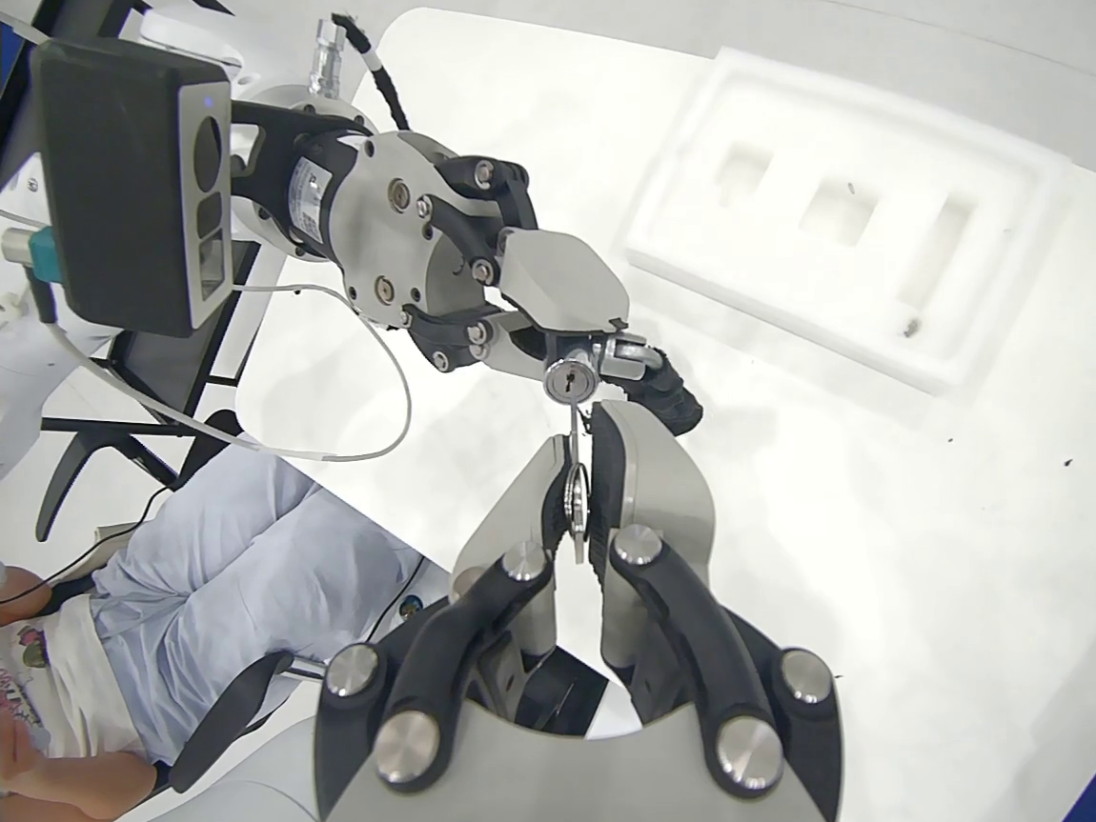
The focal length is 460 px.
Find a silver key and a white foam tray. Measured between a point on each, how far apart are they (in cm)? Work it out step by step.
Silver key: at (577, 495), depth ≈ 11.4 cm
White foam tray: at (839, 234), depth ≈ 38.2 cm
Offset across the image ≈ 28.2 cm
Depth offset = 38.2 - 11.4 = 26.8 cm
Distance = √(offset across the image² + depth offset²) = √(28.2² + 26.8²) = 38.9 cm
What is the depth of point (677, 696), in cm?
7.1
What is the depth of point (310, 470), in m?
0.564
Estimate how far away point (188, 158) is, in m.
0.108
